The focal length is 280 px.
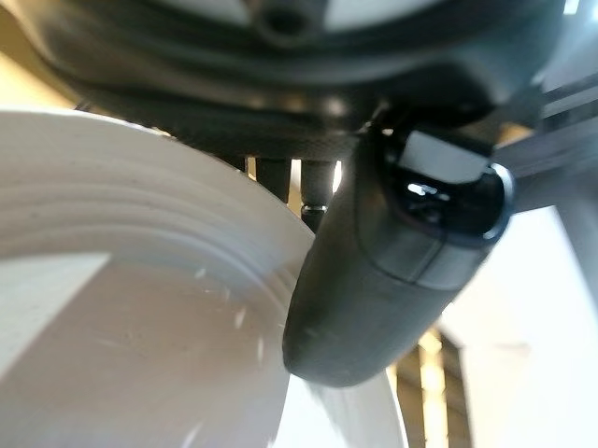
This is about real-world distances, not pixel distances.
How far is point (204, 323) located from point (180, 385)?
23 millimetres

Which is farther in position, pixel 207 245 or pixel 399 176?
pixel 207 245

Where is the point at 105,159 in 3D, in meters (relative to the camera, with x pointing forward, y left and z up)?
(0.080, 0.057, 0.021)

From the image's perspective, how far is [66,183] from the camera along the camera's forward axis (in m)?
0.082

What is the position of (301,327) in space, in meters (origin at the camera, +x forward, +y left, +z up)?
(0.076, 0.003, -0.025)

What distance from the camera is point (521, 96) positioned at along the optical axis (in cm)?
5.1

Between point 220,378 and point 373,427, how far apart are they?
59 mm

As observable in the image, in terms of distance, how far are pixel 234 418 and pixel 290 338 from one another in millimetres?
53

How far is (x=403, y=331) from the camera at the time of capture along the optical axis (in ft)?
0.223

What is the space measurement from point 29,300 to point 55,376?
26 mm

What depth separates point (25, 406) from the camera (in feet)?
0.275

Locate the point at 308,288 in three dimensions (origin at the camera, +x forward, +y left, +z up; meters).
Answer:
(0.071, 0.001, -0.014)

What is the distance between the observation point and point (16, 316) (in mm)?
88

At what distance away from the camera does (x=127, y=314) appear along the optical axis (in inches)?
3.95

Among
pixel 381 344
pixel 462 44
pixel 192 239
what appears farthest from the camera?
pixel 192 239

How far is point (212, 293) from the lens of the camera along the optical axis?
0.357ft

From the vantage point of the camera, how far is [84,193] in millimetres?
86

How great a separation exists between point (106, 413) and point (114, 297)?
0.124ft

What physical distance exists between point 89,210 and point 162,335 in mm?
49

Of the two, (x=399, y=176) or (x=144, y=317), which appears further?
(x=144, y=317)

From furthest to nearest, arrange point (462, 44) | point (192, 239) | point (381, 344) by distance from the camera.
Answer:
point (192, 239) > point (381, 344) > point (462, 44)

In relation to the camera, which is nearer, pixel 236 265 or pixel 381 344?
pixel 381 344

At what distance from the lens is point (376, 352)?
7.3 centimetres
